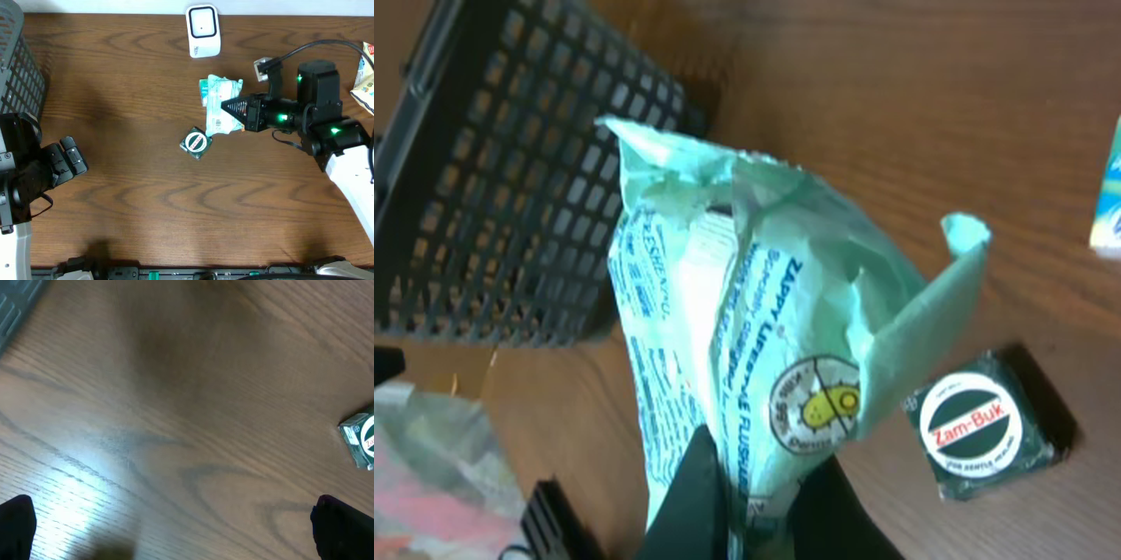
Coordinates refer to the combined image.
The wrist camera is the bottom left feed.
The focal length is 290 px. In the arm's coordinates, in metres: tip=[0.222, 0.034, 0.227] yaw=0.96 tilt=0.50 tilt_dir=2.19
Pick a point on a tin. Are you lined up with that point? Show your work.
Tin: pixel (372, 435)
Where the gripper would land: (133, 442)
Error right in the image: about 0.290 m
Error up in the image: about 0.009 m
Image right, in the arm's axes = (cos(yaw), sin(yaw)) = (cos(0.96), sin(0.96)) = (0.574, 0.819)
Image up, in the arm's axes = (-sin(yaw), cos(yaw)) = (-0.819, 0.574)
Move = error right * image right + error up * image up = 0.290 * (0.574, 0.819) + 0.009 * (-0.819, 0.574) = (0.159, 0.243) m
Target = tip + move = (0.222, 0.034) + (0.159, 0.243) = (0.381, 0.277) m
Distance to move = sqrt(0.159^2 + 0.243^2) = 0.290 m
Lined up (within 0.02 m)? 0.290 >= 0.02, so no
